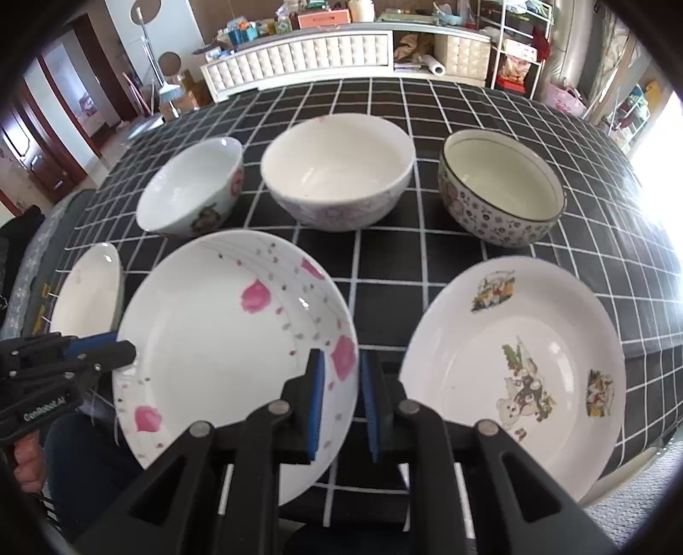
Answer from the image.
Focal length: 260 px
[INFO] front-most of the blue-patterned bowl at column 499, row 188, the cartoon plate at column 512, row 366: the cartoon plate
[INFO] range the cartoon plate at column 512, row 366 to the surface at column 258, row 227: 22.4 cm
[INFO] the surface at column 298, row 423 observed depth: 7.2 cm
